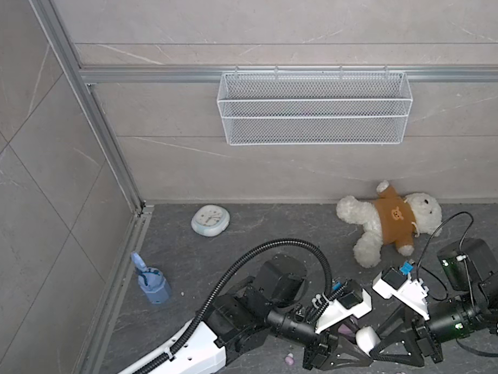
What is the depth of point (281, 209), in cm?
121.6
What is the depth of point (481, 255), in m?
0.534
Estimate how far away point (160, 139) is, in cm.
109.1
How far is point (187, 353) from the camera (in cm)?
48.6
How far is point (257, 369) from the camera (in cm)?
90.1
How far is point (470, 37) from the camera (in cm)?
89.3
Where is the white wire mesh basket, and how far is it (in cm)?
(252, 107), 91.5 cm
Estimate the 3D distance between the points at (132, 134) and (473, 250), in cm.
94.0
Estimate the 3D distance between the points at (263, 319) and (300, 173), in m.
0.696
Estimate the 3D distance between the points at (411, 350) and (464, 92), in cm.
71.7
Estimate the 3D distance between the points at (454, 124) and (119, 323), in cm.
101.2
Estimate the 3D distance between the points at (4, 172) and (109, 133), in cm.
36.1
